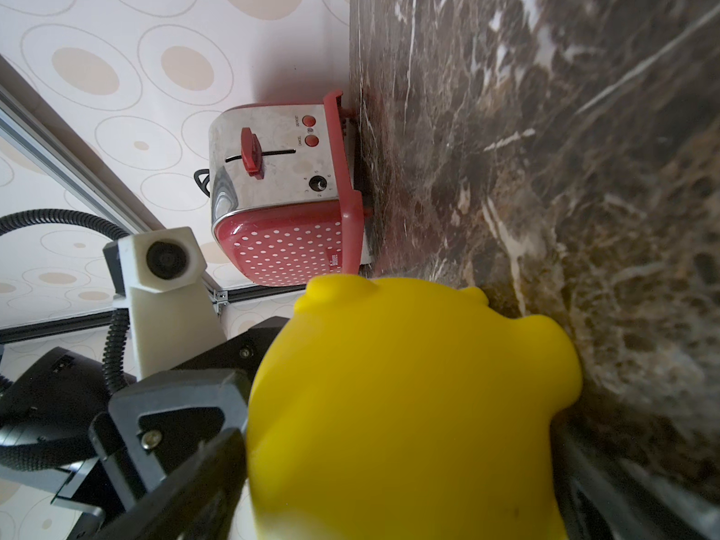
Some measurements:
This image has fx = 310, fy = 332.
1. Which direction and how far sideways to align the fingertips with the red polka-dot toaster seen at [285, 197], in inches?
left: 5.2in
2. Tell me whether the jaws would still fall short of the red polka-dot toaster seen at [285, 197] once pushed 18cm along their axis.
yes
